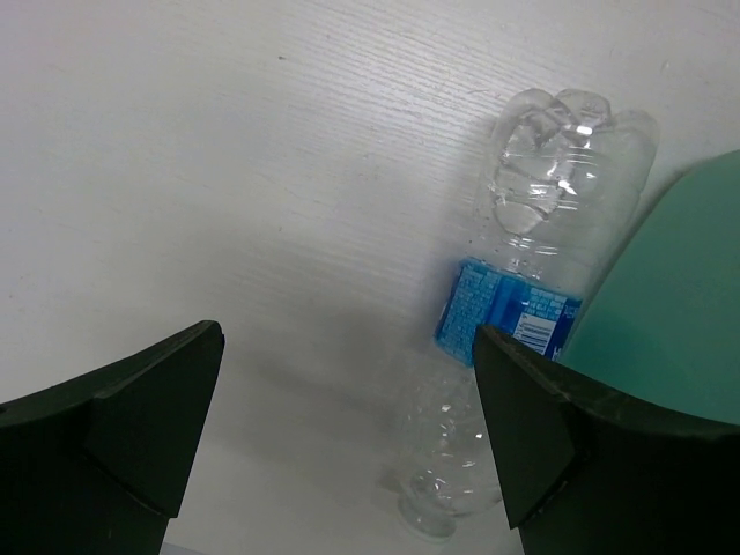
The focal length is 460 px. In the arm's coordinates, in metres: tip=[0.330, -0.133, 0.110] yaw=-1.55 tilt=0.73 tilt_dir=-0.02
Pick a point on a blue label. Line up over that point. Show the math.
Blue label: pixel (535, 315)
Spot straight below the gripper: (346, 283)
Offset right in the picture ≈ 0.082 m
Offset up in the picture ≈ -0.005 m
Picture right, in the arm's axes = (cos(yaw), sin(yaw)) = (cos(-1.55), sin(-1.55)) = (0.021, -1.000)
Picture up, in the arm's axes = (-sin(yaw), cos(yaw)) = (1.000, 0.021)
Move = offset right × picture right + offset up × picture up = 0.082 × (0.021, -1.000) + (-0.005) × (1.000, 0.021) = (-0.003, -0.082) m
Goal = tip + move = (0.330, -0.133) + (-0.003, -0.082) = (0.327, -0.215) m
Length of the move = √((-0.003)² + (-0.082)²) = 0.082 m
Lined up already (within 0.02 m)? 0.082 ≥ 0.02, so no
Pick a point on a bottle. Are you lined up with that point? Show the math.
Bottle: pixel (567, 168)
Spot straight below the gripper: (346, 283)
Offset right in the picture ≈ 0.113 m
Offset up in the picture ≈ 0.062 m
Picture right, in the arm's axes = (cos(yaw), sin(yaw)) = (cos(-1.55), sin(-1.55)) = (0.021, -1.000)
Picture up, in the arm's axes = (-sin(yaw), cos(yaw)) = (1.000, 0.021)
Move = offset right × picture right + offset up × picture up = 0.113 × (0.021, -1.000) + 0.062 × (1.000, 0.021) = (0.064, -0.112) m
Goal = tip + move = (0.330, -0.133) + (0.064, -0.112) = (0.394, -0.245) m
Length of the move = √(0.064² + (-0.112)²) = 0.129 m
Lined up (within 0.02 m)? 0.129 ≥ 0.02, so no
